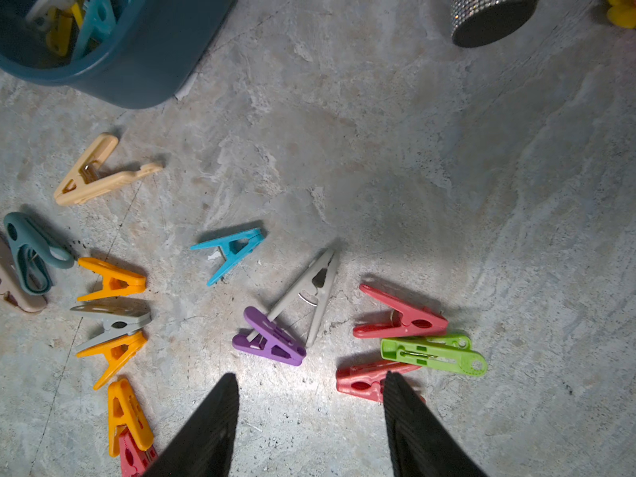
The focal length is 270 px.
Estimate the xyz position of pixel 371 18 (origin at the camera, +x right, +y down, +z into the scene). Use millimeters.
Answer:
(33, -131, 173)

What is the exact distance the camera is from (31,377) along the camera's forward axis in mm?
192

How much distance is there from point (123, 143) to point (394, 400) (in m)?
0.218

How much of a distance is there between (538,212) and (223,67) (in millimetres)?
220

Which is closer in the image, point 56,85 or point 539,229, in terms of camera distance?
point 56,85

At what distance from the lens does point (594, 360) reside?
176mm

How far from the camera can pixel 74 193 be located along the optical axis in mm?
171

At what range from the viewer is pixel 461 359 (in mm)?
155

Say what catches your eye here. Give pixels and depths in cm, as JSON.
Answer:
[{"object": "grey peg", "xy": [310, 288], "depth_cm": 16.7}, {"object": "green peg", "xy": [433, 352], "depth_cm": 16.1}, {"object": "purple peg", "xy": [271, 340], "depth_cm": 17.0}, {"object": "beige peg", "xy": [84, 191], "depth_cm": 17.1}, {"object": "light blue peg", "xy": [231, 252], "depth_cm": 17.3}, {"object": "red peg", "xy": [363, 378], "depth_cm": 17.0}]

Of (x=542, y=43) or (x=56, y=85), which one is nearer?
(x=56, y=85)

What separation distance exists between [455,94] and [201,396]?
25.5cm

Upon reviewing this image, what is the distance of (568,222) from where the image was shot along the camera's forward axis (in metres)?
0.173

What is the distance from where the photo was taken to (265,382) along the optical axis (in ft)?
0.611

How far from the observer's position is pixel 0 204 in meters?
0.187

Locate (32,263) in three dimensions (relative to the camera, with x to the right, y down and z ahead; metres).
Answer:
(-0.207, 0.017, 0.182)

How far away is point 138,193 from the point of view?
183 mm

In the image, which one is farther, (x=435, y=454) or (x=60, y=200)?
(x=60, y=200)

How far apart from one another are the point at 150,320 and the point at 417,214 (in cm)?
19.6
